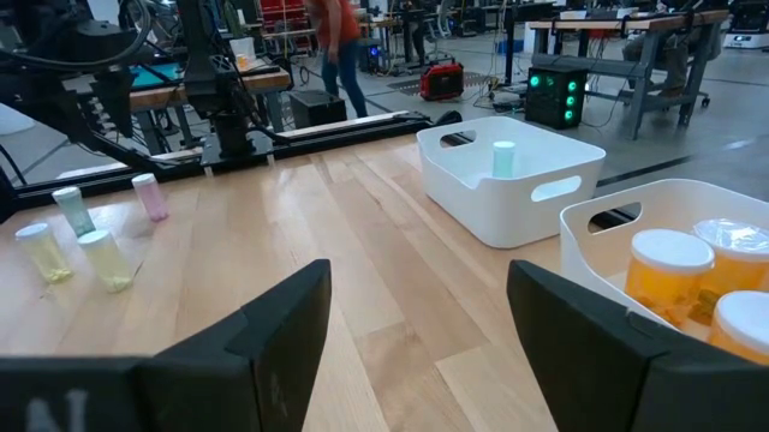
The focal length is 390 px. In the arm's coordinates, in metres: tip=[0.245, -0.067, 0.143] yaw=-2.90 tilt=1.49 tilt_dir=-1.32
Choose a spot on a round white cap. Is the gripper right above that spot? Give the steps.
Round white cap: pixel (671, 251)
Spot straight below the gripper: below the picture
Gap right in the picture ≈ 0.175 m
Gap up in the picture ≈ 0.133 m
Picture right, in the arm's axes = (cos(yaw), sin(yaw)) = (cos(-2.90), sin(-2.90)) = (-0.971, -0.239)
Picture up, in the arm's axes = (-sin(yaw), cos(yaw)) = (0.239, -0.971)
Move = gap right × picture right + gap up × picture up = 0.175 × (-0.971, -0.239) + 0.133 × (0.239, -0.971) = (-0.138, -0.171) m
Goal = tip + move = (0.245, -0.067) + (-0.138, -0.171) = (0.107, -0.238) m
Distance to move = √((-0.138)² + (-0.171)²) = 0.220 m
Lined up (within 0.02 m)? 0.220 ≥ 0.02, so no
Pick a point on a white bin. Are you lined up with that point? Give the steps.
White bin: pixel (506, 209)
Spot straight below the gripper: below the picture
Gap right in the picture ≈ 0.097 m
Gap up in the picture ≈ 0.247 m
Picture right, in the arm's axes = (cos(yaw), sin(yaw)) = (cos(-2.90), sin(-2.90)) = (-0.971, -0.239)
Picture up, in the arm's axes = (-sin(yaw), cos(yaw)) = (0.239, -0.971)
Move = gap right × picture right + gap up × picture up = 0.097 × (-0.971, -0.239) + 0.247 × (0.239, -0.971) = (-0.035, -0.263) m
Goal = tip + move = (0.245, -0.067) + (-0.035, -0.263) = (0.210, -0.330) m
Distance to move = √((-0.035)² + (-0.263)²) = 0.265 m
Lined up (within 0.02 m)? 0.265 ≥ 0.02, so no
